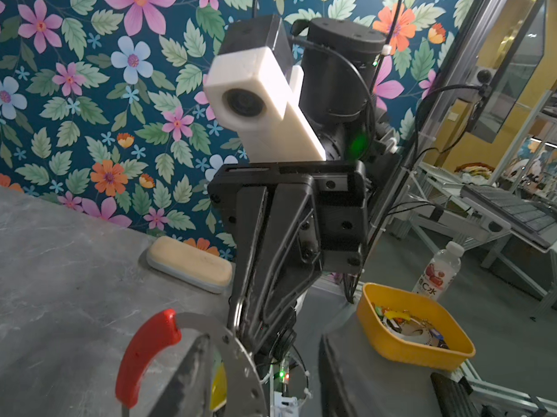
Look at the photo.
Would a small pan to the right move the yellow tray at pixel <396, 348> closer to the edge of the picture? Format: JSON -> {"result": "no"}
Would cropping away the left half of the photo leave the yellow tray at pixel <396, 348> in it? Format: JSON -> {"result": "yes"}
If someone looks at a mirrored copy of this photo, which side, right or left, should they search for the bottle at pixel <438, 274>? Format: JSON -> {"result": "left"}
